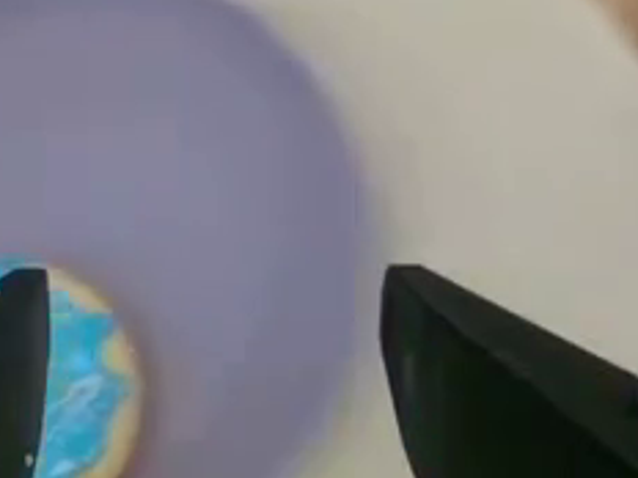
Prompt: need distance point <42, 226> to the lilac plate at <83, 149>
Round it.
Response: 3 centimeters

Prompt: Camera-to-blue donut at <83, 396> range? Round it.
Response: 25 centimeters

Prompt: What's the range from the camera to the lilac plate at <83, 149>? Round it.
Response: 29 centimeters

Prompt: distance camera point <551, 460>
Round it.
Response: 8 centimeters

